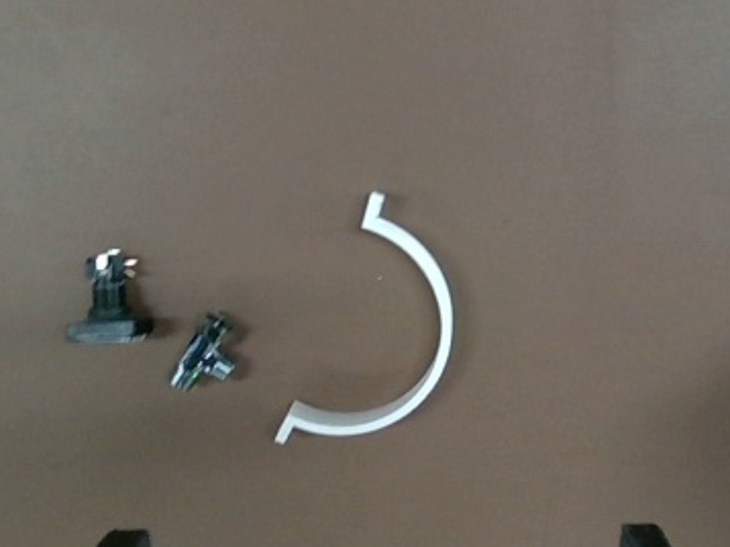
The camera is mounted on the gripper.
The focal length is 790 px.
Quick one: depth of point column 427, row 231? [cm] approximately 56.4 cm
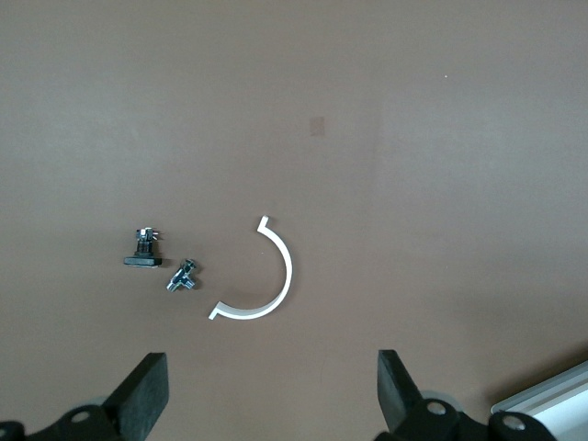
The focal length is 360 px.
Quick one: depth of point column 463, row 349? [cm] approximately 60.5 cm
